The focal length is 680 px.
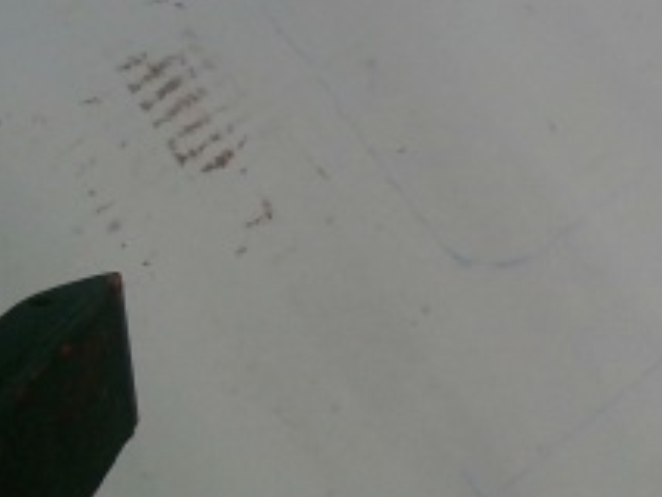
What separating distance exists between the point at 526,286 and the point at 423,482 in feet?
0.323

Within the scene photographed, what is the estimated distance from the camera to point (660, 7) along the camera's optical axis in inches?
13.60

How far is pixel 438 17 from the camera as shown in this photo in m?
0.343

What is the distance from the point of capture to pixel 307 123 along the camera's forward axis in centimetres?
32.6

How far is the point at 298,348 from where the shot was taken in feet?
0.971

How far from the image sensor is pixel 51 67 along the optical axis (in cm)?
33.2

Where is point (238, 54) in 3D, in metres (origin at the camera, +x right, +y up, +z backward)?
(-0.044, 0.094, -0.335)

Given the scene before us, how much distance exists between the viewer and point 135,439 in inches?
11.22

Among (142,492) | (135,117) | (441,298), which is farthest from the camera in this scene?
(135,117)

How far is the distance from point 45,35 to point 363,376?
22.3 centimetres

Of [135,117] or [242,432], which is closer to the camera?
[242,432]

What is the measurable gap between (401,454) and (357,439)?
0.020 meters

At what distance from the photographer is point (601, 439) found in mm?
285

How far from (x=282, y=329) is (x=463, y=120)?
5.23 inches

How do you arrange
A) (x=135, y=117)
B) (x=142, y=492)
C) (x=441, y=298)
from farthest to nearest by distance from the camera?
(x=135, y=117) > (x=441, y=298) > (x=142, y=492)

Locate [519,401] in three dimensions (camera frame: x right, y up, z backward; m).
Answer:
(0.083, -0.067, -0.289)

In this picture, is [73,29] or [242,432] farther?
[73,29]

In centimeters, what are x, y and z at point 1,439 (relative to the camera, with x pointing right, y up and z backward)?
(-3.2, -1.8, -6.7)

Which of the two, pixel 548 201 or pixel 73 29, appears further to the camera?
pixel 73 29

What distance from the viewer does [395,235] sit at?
31.0 centimetres

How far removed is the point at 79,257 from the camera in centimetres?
30.7

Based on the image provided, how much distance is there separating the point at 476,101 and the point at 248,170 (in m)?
0.116

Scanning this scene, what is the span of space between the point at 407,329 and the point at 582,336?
0.080 meters
